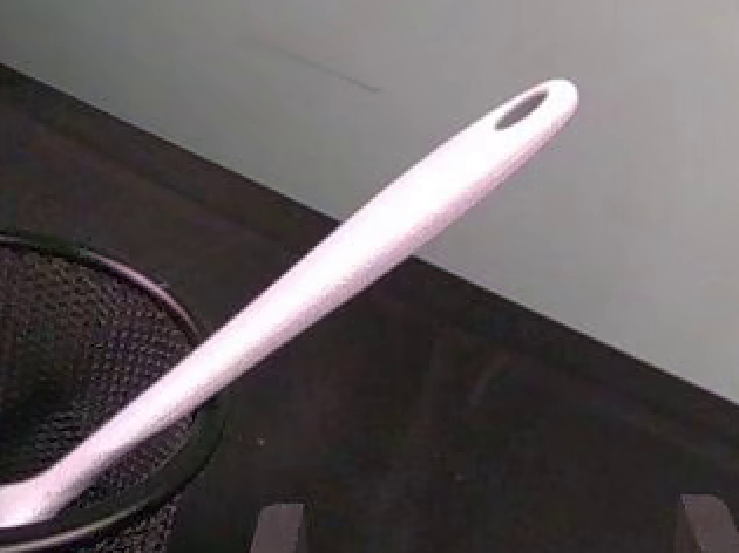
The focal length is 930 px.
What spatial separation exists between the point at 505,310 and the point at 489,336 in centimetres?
2.4

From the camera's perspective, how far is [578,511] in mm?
338

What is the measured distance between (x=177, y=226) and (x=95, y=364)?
197 millimetres

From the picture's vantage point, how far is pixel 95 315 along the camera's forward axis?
21.6cm

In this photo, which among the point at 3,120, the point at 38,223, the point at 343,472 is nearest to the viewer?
the point at 343,472

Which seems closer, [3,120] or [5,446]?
[5,446]

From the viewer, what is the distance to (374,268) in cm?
17.0

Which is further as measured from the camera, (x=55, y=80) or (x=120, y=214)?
(x=55, y=80)

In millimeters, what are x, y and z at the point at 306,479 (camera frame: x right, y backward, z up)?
(-21, -319, -67)

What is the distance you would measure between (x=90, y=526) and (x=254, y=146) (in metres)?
0.678

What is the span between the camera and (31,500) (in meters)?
0.185

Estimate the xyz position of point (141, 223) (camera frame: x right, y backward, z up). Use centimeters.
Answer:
(-9.8, -40.7, 2.4)

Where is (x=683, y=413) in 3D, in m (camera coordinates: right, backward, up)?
(0.136, -0.398, -0.059)

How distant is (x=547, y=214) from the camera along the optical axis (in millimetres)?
736

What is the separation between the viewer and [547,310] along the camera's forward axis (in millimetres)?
771

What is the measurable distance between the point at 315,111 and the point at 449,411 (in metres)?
0.454

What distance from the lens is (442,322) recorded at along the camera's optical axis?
40.6cm

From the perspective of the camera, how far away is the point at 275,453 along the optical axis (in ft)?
1.068

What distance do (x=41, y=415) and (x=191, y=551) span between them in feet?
0.265

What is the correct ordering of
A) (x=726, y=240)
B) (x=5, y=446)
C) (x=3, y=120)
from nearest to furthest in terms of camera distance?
1. (x=5, y=446)
2. (x=3, y=120)
3. (x=726, y=240)

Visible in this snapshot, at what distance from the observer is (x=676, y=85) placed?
0.655 meters

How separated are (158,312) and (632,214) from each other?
0.566m

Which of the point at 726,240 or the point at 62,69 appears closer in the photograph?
the point at 726,240
